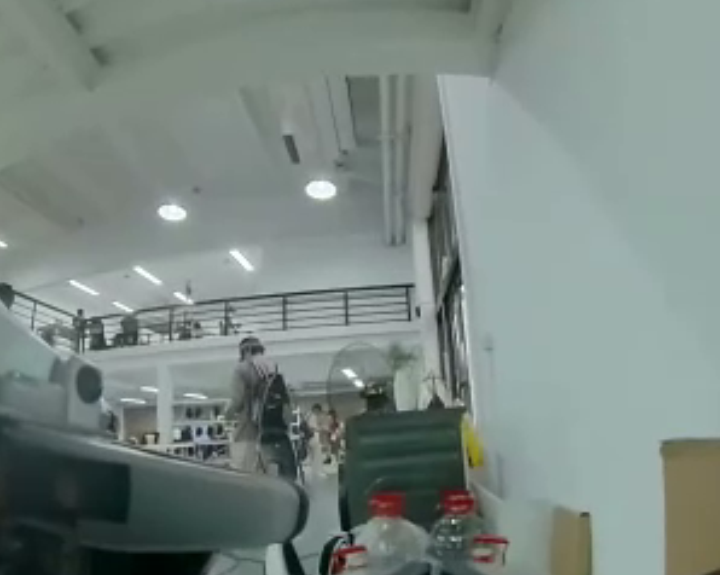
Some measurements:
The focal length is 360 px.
**Is it the point at <344, 109> or the point at <566, 566> that's closer to the camera?
[a] the point at <566, 566>
[b] the point at <344, 109>**
[a] the point at <566, 566>

**In terms of distance to the camera, which is greater: the point at <327, 344> or the point at <482, 114>?
[a] the point at <327, 344>
[b] the point at <482, 114>**
[a] the point at <327, 344>

**Which is the closer of the two, the point at <431, 305> or the point at <663, 566>?
[a] the point at <663, 566>
[b] the point at <431, 305>**
[a] the point at <663, 566>

